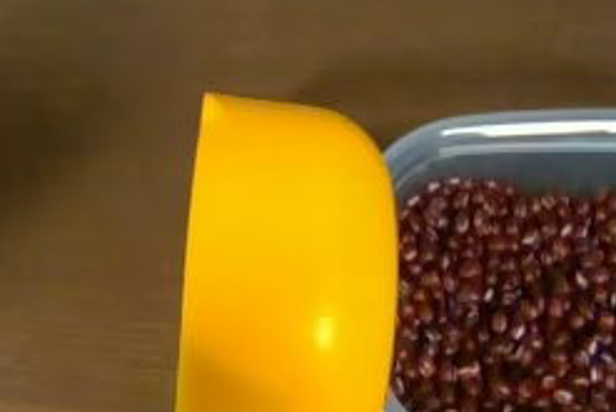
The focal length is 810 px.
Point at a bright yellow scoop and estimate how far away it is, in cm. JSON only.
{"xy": [290, 278], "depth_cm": 10.2}
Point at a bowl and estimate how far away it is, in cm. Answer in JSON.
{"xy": [579, 153], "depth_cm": 26.8}
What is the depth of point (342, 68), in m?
0.36
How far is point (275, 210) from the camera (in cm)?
10.5
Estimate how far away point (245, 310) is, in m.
0.10
